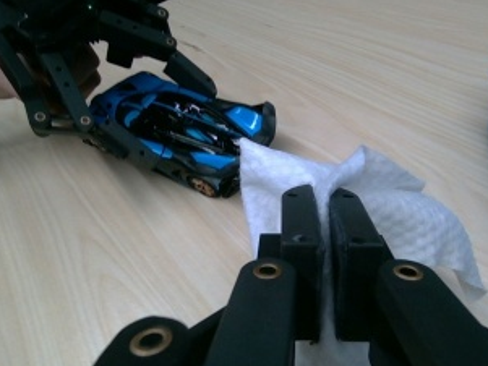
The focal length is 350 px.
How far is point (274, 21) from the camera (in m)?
0.413
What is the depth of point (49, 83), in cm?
20.8
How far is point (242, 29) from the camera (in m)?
0.412
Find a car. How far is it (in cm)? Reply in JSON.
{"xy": [190, 127], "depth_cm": 23.9}
